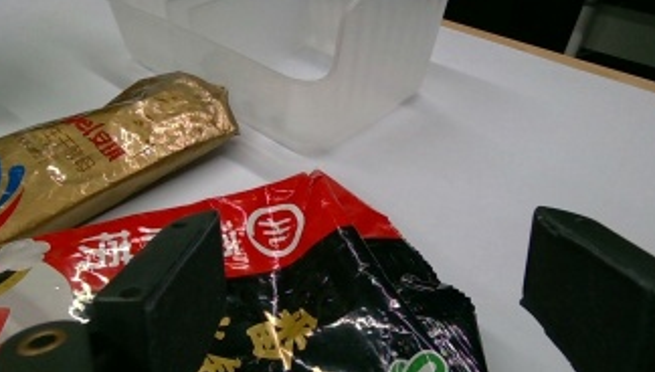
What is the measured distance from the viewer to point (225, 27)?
0.326 metres

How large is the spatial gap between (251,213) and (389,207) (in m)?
0.081

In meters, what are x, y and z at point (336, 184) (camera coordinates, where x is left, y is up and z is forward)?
(-0.004, 0.000, 0.213)

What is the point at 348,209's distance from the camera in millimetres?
199

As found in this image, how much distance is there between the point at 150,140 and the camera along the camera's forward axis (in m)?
0.238

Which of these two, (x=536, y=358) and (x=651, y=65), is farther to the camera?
(x=651, y=65)

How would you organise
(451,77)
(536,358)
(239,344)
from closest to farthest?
1. (239,344)
2. (536,358)
3. (451,77)

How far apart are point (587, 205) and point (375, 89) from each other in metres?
0.140

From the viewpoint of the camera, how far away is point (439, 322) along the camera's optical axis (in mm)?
149

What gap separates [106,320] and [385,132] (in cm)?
24.6

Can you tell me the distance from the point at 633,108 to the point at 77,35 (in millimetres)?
470

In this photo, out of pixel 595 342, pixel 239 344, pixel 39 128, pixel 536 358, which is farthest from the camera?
pixel 39 128

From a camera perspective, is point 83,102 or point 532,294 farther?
point 83,102

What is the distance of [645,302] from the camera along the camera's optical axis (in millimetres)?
63

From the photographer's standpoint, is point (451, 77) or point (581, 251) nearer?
point (581, 251)

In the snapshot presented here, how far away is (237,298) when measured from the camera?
0.161m

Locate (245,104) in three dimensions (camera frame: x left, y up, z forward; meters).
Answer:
(0.051, 0.051, 0.278)

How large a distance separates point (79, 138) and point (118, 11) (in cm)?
15.2

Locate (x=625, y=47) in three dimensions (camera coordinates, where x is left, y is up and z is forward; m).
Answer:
(-1.002, 0.465, 1.464)

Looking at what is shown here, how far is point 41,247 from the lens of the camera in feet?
0.517

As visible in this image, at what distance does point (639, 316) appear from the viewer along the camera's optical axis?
0.065 meters

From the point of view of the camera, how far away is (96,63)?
359 mm

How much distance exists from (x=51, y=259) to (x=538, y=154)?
26.9cm
